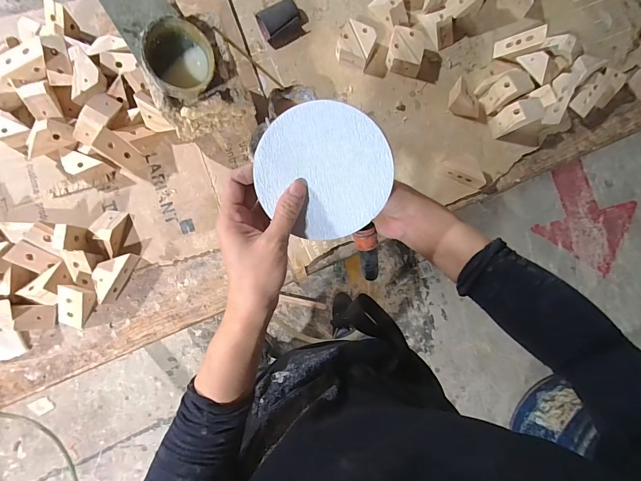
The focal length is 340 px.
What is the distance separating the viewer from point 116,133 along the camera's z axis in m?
0.527

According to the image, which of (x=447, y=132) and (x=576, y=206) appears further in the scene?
(x=576, y=206)

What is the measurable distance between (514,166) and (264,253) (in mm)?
547

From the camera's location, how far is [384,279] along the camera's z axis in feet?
4.546

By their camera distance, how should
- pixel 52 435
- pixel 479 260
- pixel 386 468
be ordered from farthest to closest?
pixel 52 435
pixel 479 260
pixel 386 468

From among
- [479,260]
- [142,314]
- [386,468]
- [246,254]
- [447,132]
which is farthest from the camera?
[447,132]

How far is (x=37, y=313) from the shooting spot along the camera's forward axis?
52.4 cm

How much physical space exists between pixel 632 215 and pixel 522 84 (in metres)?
1.332

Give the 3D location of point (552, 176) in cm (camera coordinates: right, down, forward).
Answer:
(101.6, -27.8, 150.0)

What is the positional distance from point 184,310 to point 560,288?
1.675 ft

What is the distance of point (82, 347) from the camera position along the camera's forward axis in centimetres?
53.8

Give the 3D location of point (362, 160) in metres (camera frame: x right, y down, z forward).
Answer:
(0.037, -0.070, 0.302)

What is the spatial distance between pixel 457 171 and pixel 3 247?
2.344 ft

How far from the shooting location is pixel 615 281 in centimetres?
144.2

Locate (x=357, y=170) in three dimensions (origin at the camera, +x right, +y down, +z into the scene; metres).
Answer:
(0.033, -0.062, 0.306)

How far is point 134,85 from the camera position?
559 millimetres

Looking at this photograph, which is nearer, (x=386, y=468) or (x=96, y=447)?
(x=386, y=468)

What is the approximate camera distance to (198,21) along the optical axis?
0.474 meters

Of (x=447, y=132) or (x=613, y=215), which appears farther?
(x=613, y=215)

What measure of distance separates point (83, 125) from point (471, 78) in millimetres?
668

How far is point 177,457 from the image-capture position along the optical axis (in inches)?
11.30

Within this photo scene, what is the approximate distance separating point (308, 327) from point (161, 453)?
1057 mm

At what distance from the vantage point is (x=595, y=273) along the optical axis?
141.7 centimetres
